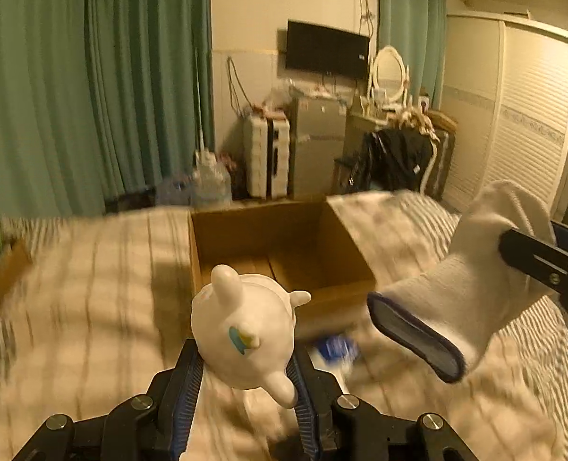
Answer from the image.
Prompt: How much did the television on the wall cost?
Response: I can't tell its price from a photo.

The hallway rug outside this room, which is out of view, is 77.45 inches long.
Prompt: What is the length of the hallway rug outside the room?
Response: 77.45 inches

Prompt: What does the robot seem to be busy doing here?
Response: It seems to be moving a white toy-like object held in its gripper, perhaps to or from the open box on the bed.

Prompt: For this photo, is point 463,306 or point 83,336 closer to the camera? Answer in JSON.
Response: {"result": "point 463,306"}

Prompt: Am I right that the open cardboard box @ 282,254 is closer to the camera than point 297,398, or not? Answer in JSON.
Response: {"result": false}

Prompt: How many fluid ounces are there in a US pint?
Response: 16 fluid ounces

Prompt: The bed @ 75,290 and the small fridge @ 315,149: which is further from the camera? Answer in JSON.
Response: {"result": "small fridge"}

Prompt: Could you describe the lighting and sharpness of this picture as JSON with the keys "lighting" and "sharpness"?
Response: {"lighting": "dim, warm indoor light", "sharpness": "somewhat soft and grainy"}

